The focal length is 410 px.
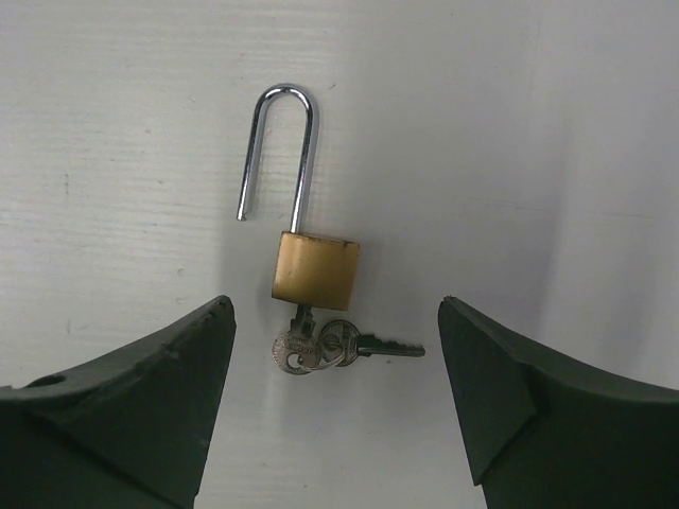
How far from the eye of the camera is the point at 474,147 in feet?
0.51

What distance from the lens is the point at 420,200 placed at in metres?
0.16

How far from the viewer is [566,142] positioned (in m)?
0.15

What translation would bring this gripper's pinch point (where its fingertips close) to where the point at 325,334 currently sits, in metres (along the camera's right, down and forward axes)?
(-0.005, 0.014, 0.019)

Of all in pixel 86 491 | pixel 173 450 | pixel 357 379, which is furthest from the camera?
pixel 357 379

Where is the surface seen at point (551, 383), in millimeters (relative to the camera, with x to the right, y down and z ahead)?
(38, 23, 74)

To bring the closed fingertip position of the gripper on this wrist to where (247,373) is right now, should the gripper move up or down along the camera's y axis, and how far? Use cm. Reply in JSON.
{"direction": "down", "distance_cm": 3.2}

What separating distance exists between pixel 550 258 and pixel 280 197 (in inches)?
4.30

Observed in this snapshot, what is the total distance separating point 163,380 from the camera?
0.09m

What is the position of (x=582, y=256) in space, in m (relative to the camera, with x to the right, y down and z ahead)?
(0.096, -0.001, 0.163)

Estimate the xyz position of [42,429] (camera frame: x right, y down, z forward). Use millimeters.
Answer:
(-40, 23, 54)

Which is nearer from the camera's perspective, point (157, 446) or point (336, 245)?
point (157, 446)

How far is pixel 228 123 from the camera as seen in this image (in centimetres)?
15.6

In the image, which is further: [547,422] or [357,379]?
[357,379]

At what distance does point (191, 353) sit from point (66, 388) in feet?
0.13

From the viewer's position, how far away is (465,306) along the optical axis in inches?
5.17

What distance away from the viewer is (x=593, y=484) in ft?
0.21

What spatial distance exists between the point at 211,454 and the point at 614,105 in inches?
8.54

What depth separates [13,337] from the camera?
17.3cm

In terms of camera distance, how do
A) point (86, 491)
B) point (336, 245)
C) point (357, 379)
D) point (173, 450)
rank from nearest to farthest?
point (86, 491) < point (173, 450) < point (336, 245) < point (357, 379)

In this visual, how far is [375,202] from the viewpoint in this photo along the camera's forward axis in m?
0.16

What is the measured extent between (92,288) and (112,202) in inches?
1.47

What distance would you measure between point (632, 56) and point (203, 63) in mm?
158

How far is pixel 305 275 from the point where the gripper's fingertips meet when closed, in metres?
0.02

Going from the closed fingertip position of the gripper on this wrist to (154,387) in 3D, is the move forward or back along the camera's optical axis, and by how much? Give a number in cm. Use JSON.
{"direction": "back", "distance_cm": 6.3}

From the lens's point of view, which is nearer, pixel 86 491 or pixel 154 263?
pixel 86 491

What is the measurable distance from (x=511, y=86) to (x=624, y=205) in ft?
0.21
